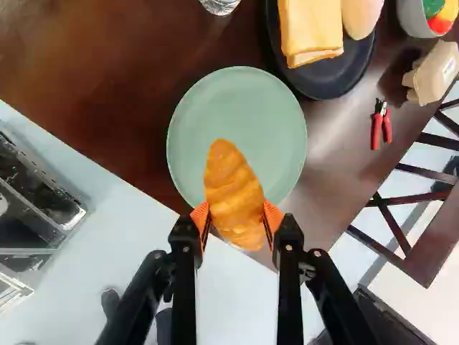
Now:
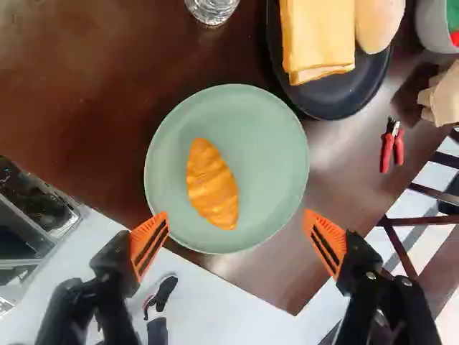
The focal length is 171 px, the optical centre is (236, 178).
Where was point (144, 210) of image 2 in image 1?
[164, 182]
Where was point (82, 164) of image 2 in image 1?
[111, 139]
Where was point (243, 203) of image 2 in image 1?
hidden
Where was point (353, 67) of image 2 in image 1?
[342, 51]
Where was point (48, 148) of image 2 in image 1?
[83, 125]
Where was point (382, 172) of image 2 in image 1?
[373, 150]
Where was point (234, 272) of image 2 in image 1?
hidden
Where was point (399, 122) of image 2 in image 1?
[386, 102]
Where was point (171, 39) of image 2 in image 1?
[185, 28]
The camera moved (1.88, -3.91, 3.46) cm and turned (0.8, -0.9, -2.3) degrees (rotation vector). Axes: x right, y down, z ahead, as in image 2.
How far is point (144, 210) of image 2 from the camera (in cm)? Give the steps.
Match in image 1: (164, 182)
Lens distortion: small
Corrected for the turn = (164, 182) rotated by (-0.8, 0.9, 2.3) degrees = (167, 182)
Parallax in y = 182 - 210 = -28 px
Pixels from centre = 182 - 178 = 4 px
Depth = (focal length * move down - pixels from centre * move ahead) / parallax = (171 * (-3.91) - 4 * 3.46) / (-28) = (-668.61 - 13.84) / (-28) = -682.45 / (-28) = 24.4 cm
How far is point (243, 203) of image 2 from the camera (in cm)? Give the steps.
Match in image 1: hidden, so can't triangulate
Estimated depth ≈ 28.4 cm
